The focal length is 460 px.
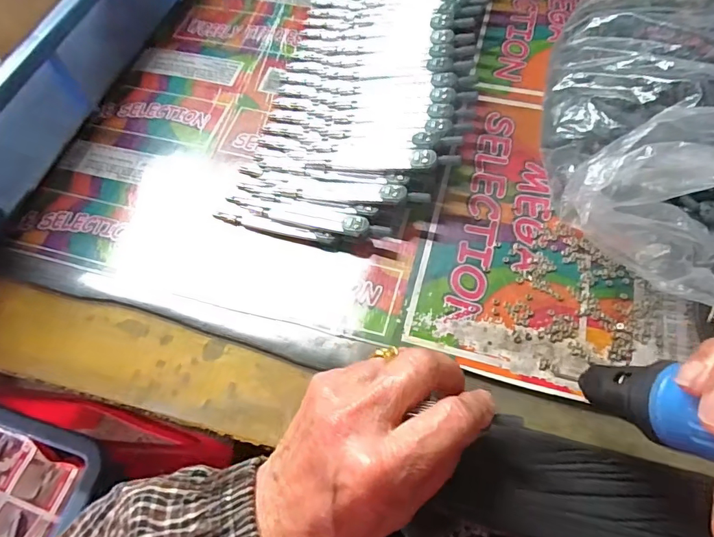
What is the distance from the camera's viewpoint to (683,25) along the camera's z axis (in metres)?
0.30

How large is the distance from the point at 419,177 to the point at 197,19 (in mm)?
276

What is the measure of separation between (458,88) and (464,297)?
0.508ft

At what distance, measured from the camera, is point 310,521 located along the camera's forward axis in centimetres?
19.4

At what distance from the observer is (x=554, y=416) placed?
0.854 ft

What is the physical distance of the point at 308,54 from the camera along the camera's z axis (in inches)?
15.48

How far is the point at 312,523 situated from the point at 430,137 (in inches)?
9.14

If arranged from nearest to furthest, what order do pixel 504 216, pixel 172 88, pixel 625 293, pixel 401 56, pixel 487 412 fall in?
1. pixel 487 412
2. pixel 625 293
3. pixel 504 216
4. pixel 401 56
5. pixel 172 88

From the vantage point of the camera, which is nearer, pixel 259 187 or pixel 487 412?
pixel 487 412

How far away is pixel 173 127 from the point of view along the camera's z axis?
377 mm

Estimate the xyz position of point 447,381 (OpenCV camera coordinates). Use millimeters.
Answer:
(42, 52, 210)

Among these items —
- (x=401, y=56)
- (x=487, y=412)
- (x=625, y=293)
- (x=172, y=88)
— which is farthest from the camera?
(x=172, y=88)

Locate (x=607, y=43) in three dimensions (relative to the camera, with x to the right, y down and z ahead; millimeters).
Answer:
(189, -169, 331)

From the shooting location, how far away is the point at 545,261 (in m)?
0.30

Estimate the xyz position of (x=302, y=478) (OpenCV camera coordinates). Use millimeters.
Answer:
(-23, 89, 200)

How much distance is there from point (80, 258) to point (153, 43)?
0.22 m

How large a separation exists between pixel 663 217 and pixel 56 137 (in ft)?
1.41

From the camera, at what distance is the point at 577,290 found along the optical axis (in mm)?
289

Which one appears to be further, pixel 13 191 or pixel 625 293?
pixel 13 191

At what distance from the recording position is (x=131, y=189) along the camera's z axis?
35.5 cm

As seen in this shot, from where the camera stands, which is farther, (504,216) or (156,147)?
(156,147)

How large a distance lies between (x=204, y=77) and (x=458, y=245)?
269mm

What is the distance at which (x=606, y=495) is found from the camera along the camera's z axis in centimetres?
23.3
